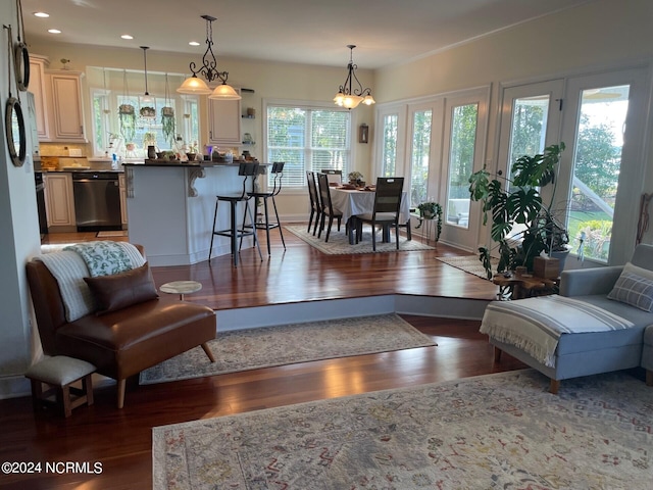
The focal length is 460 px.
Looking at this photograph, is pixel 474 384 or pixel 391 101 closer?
pixel 474 384

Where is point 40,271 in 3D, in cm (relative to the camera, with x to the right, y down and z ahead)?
(-168, 15, 270)

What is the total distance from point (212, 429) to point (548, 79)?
471cm

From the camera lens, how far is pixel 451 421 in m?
2.55

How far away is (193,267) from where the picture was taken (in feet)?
16.9

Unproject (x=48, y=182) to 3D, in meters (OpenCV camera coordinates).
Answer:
(-4.14, -0.93, 6.84)

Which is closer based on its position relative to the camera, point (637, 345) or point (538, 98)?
point (637, 345)

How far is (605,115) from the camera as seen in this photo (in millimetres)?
4273

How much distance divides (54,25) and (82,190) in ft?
7.55

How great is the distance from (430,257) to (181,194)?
10.2 ft

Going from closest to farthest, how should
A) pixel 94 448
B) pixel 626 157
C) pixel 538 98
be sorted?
1. pixel 94 448
2. pixel 626 157
3. pixel 538 98

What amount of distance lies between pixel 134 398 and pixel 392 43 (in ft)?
18.3

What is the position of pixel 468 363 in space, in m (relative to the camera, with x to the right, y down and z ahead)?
(1.03, 0.86, 3.32)

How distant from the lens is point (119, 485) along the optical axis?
6.67 ft

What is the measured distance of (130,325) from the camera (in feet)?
8.80

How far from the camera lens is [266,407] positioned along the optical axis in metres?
2.68

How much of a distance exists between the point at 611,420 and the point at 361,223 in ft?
13.7

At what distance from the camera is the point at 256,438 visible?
7.77ft

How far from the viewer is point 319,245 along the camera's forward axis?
20.8 feet

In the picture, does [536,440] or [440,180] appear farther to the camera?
[440,180]

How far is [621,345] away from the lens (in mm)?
2936

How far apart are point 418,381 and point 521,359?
72 cm

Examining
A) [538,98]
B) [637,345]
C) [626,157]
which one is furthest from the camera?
[538,98]
